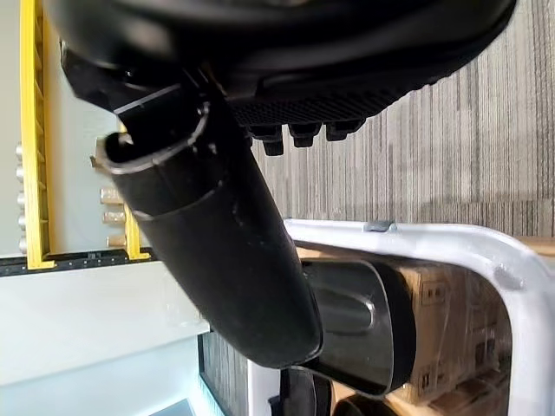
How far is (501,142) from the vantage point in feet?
1.860

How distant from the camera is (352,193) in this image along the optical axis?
89.4 cm

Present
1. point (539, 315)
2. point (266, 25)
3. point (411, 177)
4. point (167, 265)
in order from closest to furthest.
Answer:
point (266, 25)
point (167, 265)
point (539, 315)
point (411, 177)

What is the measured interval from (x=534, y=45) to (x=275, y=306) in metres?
0.776

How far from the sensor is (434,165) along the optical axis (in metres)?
0.678

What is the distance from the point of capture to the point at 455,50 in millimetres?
48

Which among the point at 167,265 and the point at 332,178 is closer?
the point at 167,265

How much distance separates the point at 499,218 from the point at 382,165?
0.323 meters

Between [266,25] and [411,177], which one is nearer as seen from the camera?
[266,25]

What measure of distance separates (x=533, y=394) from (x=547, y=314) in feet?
0.180

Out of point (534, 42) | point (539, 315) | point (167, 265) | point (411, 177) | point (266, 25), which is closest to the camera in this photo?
point (266, 25)

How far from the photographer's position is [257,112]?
66mm

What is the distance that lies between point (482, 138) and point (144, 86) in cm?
75.5

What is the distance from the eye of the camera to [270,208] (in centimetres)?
6.7

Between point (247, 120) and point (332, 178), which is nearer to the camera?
point (247, 120)

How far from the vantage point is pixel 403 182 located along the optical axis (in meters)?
0.744

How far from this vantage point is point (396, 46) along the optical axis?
47 mm

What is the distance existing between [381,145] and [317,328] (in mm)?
824

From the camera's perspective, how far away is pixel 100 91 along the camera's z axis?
0.169 ft

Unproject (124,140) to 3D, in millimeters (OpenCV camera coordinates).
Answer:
(-32, -16, 57)

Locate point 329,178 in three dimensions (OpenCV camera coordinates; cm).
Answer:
(20.4, -14.4, 98.6)

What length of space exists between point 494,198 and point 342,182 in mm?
442

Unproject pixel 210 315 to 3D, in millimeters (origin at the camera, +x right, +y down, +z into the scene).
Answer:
(-18, 27, 71)
